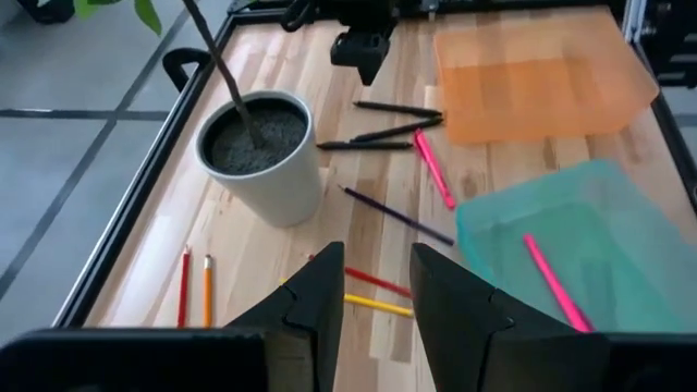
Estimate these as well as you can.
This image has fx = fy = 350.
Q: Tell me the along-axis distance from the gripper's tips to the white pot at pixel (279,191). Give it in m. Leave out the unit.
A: 0.272
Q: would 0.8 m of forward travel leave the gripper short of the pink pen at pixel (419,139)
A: nope
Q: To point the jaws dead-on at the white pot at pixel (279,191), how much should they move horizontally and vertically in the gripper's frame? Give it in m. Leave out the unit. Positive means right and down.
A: (-0.090, 0.069)
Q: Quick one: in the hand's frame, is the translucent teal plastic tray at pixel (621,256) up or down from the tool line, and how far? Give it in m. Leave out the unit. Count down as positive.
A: 0.140
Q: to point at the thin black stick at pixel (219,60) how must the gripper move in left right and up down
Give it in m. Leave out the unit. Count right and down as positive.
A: (-0.130, -0.065)
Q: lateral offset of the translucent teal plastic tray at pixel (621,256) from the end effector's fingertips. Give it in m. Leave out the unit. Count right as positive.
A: 0.294
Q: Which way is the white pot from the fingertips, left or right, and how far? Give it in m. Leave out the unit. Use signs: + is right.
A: -0.090
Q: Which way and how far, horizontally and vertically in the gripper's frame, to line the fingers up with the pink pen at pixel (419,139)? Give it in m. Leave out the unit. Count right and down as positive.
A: (0.089, 0.039)
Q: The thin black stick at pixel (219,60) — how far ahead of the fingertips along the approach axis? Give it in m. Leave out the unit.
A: 0.244
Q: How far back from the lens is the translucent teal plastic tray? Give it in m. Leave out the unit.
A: 0.394
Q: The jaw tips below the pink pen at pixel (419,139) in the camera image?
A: yep
